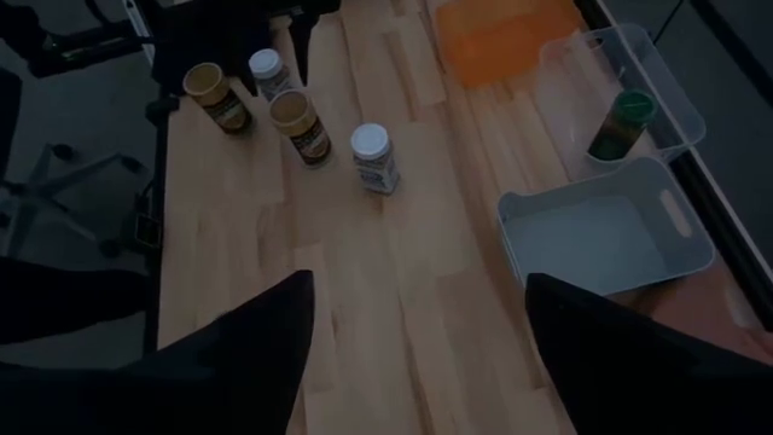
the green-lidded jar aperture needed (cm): 4.2
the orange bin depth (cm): 65.0
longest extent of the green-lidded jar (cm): 9.5
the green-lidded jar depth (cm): 43.8
